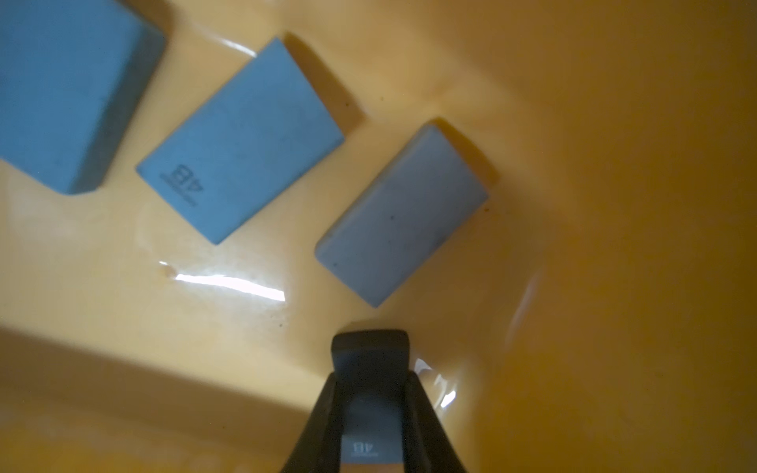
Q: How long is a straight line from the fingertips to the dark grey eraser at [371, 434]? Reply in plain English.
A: The straight-line distance between the gripper tips and the dark grey eraser at [371, 434] is 1.3 centimetres.
